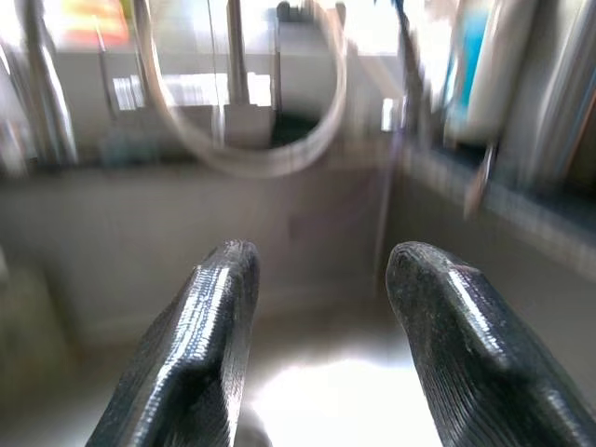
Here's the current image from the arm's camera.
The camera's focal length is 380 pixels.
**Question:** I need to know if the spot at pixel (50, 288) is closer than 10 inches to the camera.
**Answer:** no

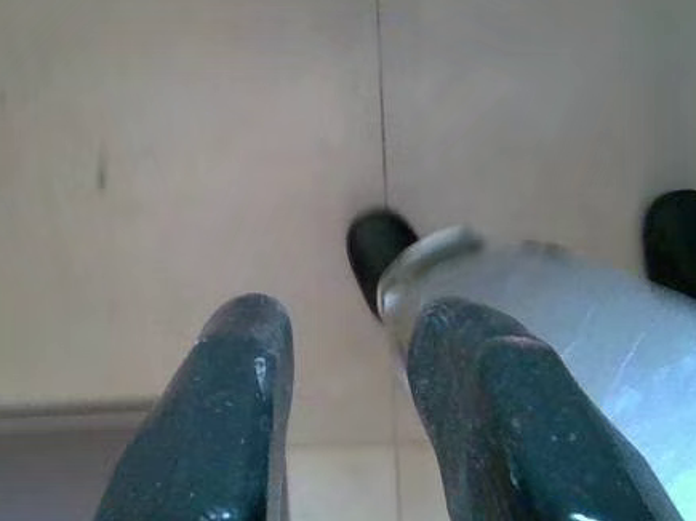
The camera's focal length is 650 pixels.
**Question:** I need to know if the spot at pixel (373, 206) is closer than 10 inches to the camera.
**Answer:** no

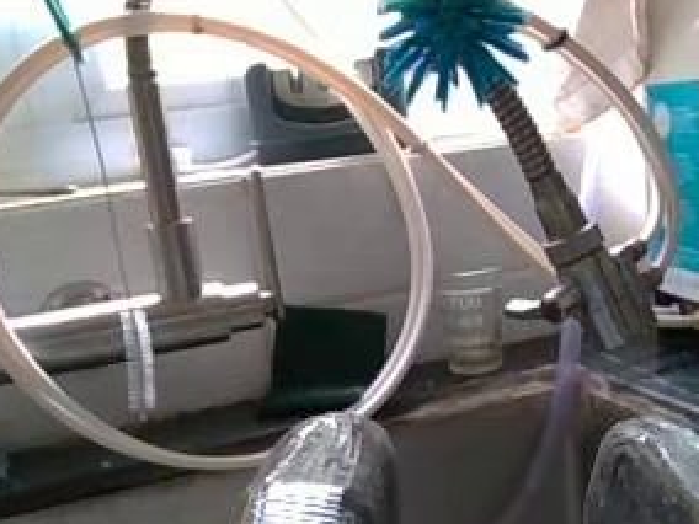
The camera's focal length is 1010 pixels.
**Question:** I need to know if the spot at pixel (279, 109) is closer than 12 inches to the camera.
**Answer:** no

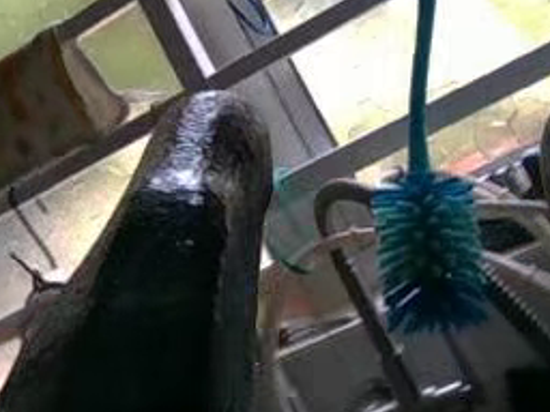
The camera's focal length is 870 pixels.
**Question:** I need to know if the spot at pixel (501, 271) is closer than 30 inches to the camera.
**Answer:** yes

